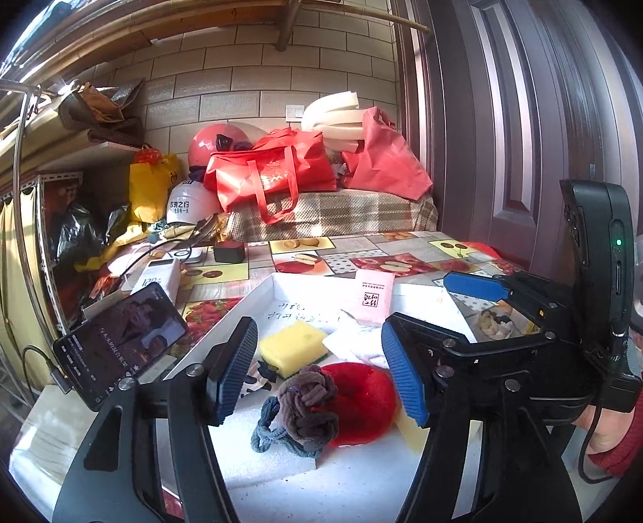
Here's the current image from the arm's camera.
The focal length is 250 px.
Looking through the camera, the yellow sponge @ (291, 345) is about 217mm away.
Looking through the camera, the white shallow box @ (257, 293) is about 312mm away.
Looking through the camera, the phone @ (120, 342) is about 178mm away.
